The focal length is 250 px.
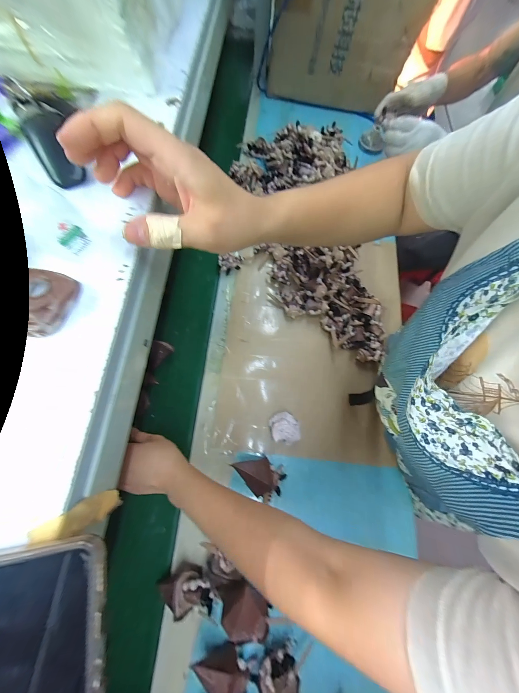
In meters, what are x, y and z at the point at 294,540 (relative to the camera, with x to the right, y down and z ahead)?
(0.038, 0.211, 0.275)

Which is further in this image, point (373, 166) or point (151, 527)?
point (151, 527)

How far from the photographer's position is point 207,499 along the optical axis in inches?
12.43

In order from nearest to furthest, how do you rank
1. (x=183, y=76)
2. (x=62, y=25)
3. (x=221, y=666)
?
(x=62, y=25) < (x=183, y=76) < (x=221, y=666)

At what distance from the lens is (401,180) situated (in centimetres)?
27.5

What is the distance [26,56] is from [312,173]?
1.542 ft

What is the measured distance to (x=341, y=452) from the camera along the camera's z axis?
49.6cm

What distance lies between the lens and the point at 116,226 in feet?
0.677

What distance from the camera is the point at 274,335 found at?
57.2cm

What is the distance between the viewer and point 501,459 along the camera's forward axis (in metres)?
0.163

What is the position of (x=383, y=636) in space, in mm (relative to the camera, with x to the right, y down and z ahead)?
(94, 219, 191)

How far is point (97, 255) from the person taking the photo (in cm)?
19.9

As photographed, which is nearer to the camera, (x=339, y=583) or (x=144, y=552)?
(x=339, y=583)

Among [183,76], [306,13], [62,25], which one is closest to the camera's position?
[62,25]

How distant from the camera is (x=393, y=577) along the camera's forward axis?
0.708 feet

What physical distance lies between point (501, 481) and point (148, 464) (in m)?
0.363

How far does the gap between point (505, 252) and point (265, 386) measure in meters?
0.416

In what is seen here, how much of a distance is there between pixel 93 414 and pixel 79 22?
0.300 metres

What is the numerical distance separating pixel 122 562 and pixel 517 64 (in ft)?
4.494

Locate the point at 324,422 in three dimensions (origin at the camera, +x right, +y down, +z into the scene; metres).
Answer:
(0.134, 0.157, 0.519)

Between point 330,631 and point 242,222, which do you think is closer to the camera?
point 242,222

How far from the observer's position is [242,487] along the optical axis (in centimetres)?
47.7

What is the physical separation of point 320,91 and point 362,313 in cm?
74.0
